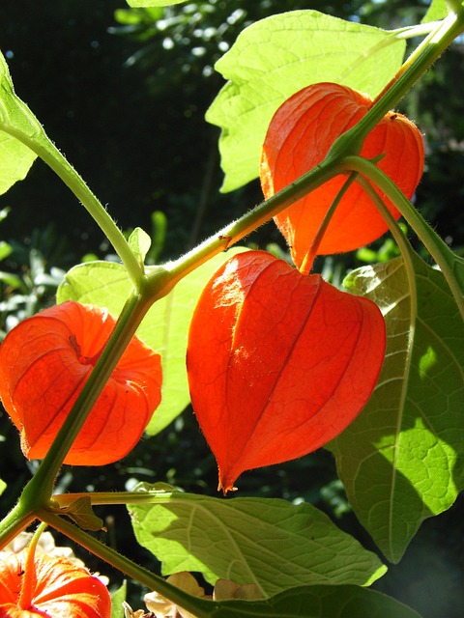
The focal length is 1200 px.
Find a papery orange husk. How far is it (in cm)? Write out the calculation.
Location: (277, 361)
Endpoints: (231, 489), (314, 274)
Size in pixels = sqrt((314 - 231)^2 + (489 - 274)^2) = 230 px
Real size: about 5.3 cm
Depth = focal length * real size / size in pixels = 1200 * 5.3 / 230 = 27.7 cm
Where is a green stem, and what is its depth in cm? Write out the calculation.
Location: (85, 404)
Endpoints: (31, 508), (143, 295)
Size in pixels = sqrt((143 - 31)^2 + (508 - 295)^2) = 241 px
Real size: about 5.2 cm
Depth = focal length * real size / size in pixels = 1200 * 5.2 / 241 = 25.9 cm
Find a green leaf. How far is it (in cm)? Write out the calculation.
Location: (249, 542)
Endpoints: (131, 519), (385, 567)
Size in pixels = sqrt((385 - 131)^2 + (567 - 519)^2) = 258 px
Real size: about 7.0 cm
Depth = focal length * real size / size in pixels = 1200 * 7.0 / 258 = 32.6 cm
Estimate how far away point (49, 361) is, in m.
0.279
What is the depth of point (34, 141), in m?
0.293
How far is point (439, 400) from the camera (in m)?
0.331
